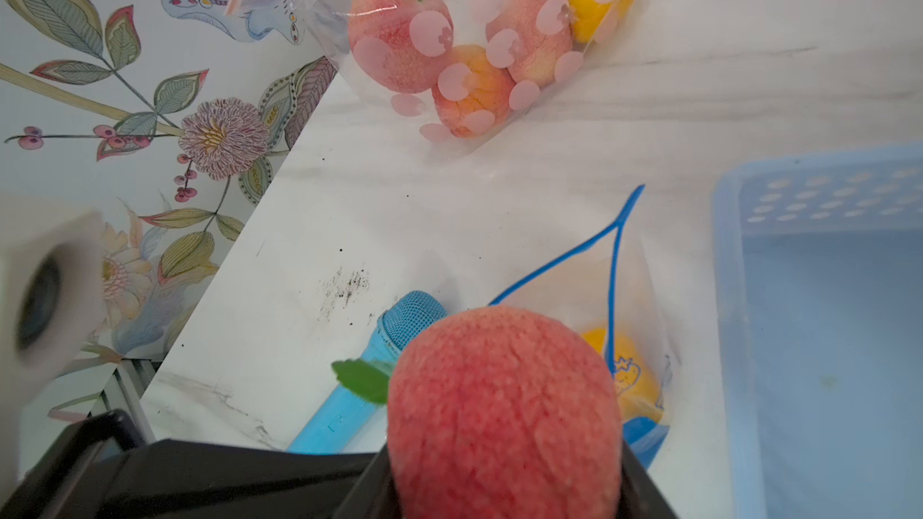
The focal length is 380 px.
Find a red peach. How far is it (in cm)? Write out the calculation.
Pixel: (506, 438)
Edges: (389, 452), (621, 452)
Size in pixels = 621 - 389 = 232 px
True size ≈ 4.6 cm
Distance from the camera = focal length · true size / size in pixels = 380 · 4.6 / 232 = 7.5 cm
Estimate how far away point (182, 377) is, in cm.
40.8
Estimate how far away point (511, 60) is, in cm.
26.0
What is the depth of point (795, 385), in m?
0.207
